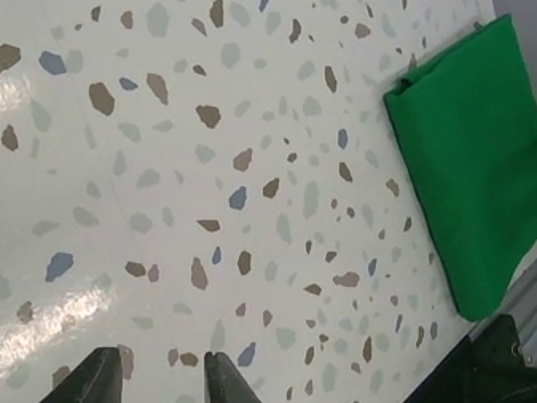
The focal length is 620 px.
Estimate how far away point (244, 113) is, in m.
0.413
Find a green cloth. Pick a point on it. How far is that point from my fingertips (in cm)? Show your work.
Where the fingertips would meet: at (160, 359), depth ≈ 14.8 cm
Green cloth: at (466, 120), depth ≈ 54.5 cm
Forward = object depth - fingertip depth = 54.5 - 14.8 = 39.7 cm
Right of the fingertips ≈ 24.7 cm
Down from the fingertips ≈ -14.5 cm
Distance = √(forward² + right² + down²) = √(39.7² + 24.7² + (-14.5)²) = 49.0 cm
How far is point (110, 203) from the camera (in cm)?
34.8
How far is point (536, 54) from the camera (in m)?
0.664
